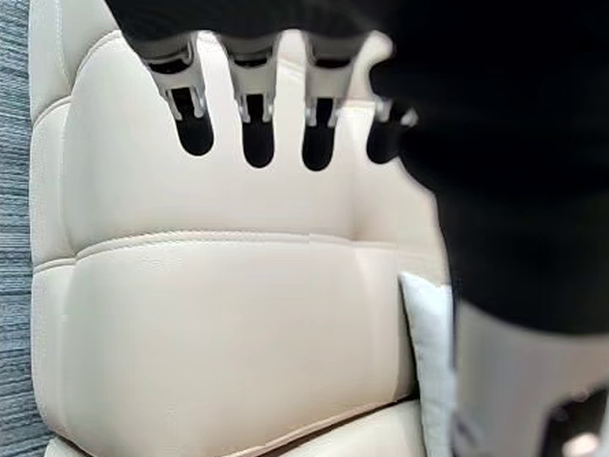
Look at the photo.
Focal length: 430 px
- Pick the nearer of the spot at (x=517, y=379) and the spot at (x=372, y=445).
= spot at (x=517, y=379)
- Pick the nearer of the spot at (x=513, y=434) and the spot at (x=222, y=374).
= spot at (x=513, y=434)
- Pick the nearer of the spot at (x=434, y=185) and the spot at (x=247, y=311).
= spot at (x=434, y=185)
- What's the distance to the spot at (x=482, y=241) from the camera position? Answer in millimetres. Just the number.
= 62
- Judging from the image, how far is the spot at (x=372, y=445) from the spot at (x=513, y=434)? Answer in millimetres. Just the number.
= 439
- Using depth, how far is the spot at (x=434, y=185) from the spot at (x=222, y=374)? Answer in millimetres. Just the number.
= 320
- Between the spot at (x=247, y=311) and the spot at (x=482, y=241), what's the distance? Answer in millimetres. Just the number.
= 319
